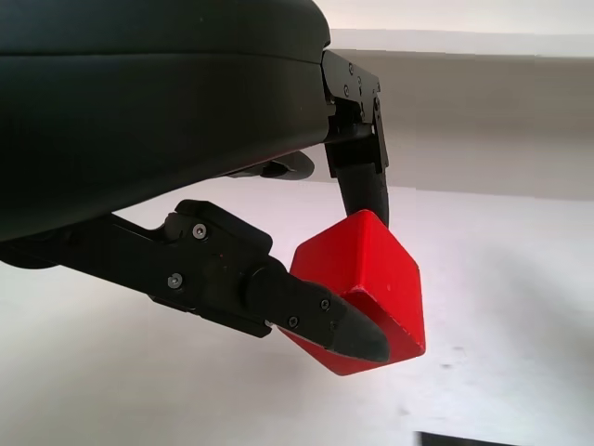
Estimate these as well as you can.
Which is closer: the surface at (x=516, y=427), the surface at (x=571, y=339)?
The surface at (x=516, y=427), it seems.
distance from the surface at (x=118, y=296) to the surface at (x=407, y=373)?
Best guess: 209 millimetres.
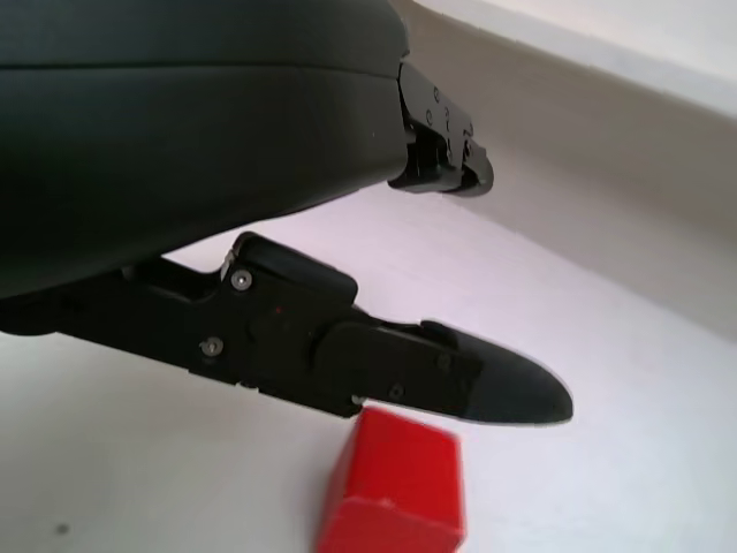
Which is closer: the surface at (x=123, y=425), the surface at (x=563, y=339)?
The surface at (x=123, y=425), it seems.
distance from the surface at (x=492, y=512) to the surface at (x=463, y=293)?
Best guess: 193 millimetres.
